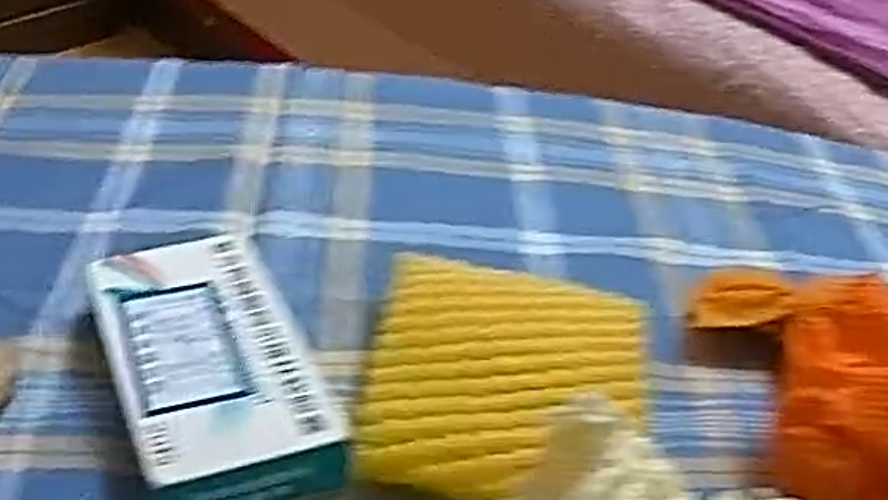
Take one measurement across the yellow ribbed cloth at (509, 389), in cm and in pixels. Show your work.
Physical span ≈ 7.5 cm
Edge pixels: (367, 363), (645, 415)
Apparent span = √((645 − 367)² + (415 − 363)²) = 283 px
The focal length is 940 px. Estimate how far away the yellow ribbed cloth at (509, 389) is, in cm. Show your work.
Distance from the camera = focal length × physical span / apparent span = 940 × 7.5 / 283 = 24.9 cm
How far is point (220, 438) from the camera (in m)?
0.216
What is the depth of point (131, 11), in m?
1.643
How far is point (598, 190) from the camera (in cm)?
35.6
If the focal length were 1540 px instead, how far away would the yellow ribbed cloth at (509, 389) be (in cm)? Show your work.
Distance from the camera = focal length × physical span / apparent span = 1540 × 7.5 / 283 = 40.8 cm
